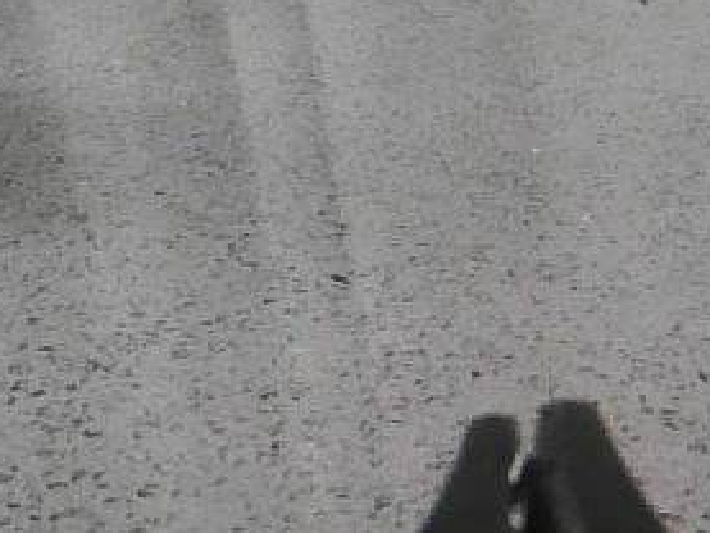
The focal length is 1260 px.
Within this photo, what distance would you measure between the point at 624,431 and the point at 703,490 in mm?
24

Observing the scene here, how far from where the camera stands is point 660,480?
25.2cm

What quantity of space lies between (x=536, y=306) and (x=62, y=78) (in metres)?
0.238

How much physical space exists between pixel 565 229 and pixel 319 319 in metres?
0.078

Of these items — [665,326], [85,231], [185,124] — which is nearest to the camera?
[665,326]

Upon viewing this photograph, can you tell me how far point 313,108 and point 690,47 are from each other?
153 mm

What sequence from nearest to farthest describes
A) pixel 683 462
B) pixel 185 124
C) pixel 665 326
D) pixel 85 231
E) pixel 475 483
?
pixel 475 483 → pixel 683 462 → pixel 665 326 → pixel 85 231 → pixel 185 124

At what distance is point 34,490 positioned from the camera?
0.266 meters

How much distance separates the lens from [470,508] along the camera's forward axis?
0.309 feet

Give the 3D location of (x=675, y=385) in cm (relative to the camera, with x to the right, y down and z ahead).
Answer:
(7.1, 2.7, 27.9)

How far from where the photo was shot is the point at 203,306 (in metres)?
0.326

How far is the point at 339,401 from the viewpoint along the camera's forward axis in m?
0.284

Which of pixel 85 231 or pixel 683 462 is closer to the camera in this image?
pixel 683 462

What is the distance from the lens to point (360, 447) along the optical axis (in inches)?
10.59

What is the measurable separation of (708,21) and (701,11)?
0.012 metres

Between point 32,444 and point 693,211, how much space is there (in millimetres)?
186

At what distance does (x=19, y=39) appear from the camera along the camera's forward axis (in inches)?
20.48

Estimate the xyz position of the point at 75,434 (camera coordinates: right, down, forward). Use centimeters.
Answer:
(-5.8, 3.5, 28.2)

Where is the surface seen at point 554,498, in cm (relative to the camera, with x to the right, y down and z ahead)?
(1.5, 1.7, 9.5)

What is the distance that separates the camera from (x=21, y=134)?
1.418 feet

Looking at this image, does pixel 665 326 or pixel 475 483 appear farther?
pixel 665 326

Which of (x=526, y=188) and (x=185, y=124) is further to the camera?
(x=185, y=124)

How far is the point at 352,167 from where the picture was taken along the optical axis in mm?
395
